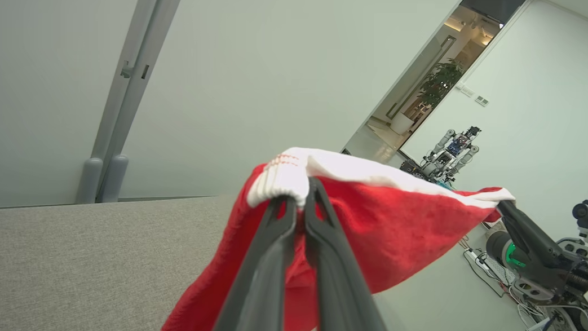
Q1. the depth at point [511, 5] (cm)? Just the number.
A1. 331.0

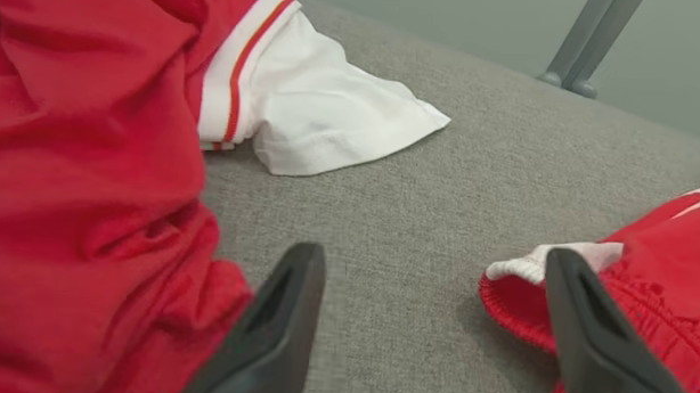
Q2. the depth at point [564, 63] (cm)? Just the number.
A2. 70.7

